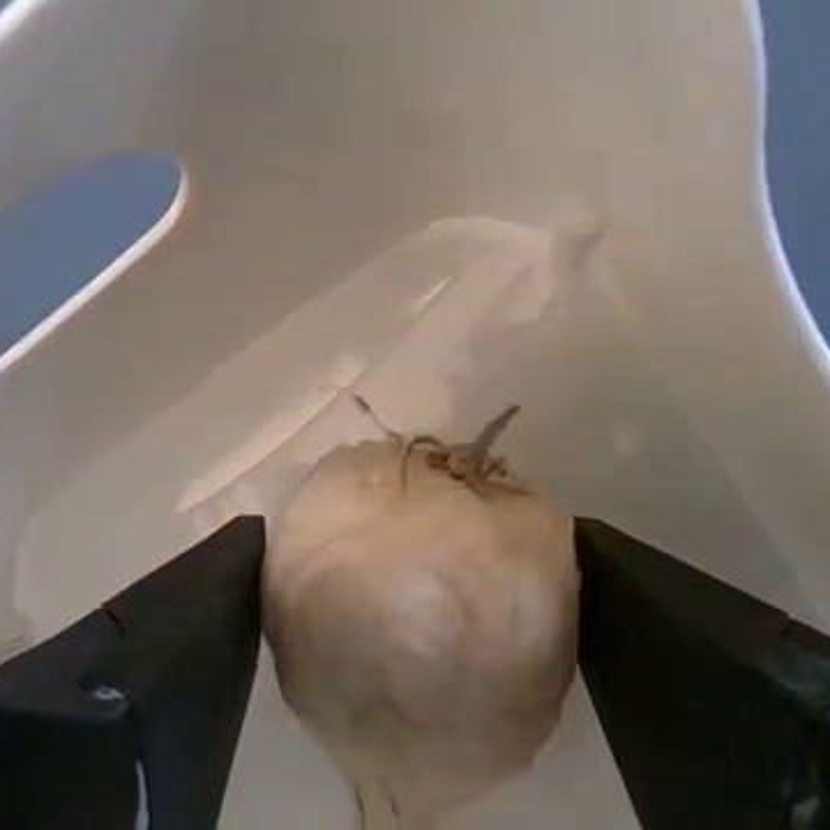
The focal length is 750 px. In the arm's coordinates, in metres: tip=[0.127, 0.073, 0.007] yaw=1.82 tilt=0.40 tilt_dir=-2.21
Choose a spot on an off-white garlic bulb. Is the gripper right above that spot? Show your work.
Off-white garlic bulb: at (423, 605)
Where the gripper would land: (393, 552)
Error right in the picture ≈ 0.007 m
Error up in the picture ≈ -0.002 m
Picture right, in the arm's axes = (cos(yaw), sin(yaw)) = (cos(1.82), sin(1.82)) = (-0.247, 0.969)
Picture up, in the arm's axes = (-sin(yaw), cos(yaw)) = (-0.969, -0.247)
Move = error right * picture right + error up * picture up = 0.007 * (-0.247, 0.969) + (-0.002) * (-0.969, -0.247) = (0.000, 0.007) m
Target = tip + move = (0.127, 0.073) + (0.000, 0.007) = (0.127, 0.080) m
Length of the move = sqrt(0.000^2 + 0.007^2) = 0.007 m
Lined up (within 0.02 m)? 0.007 < 0.02, so yes
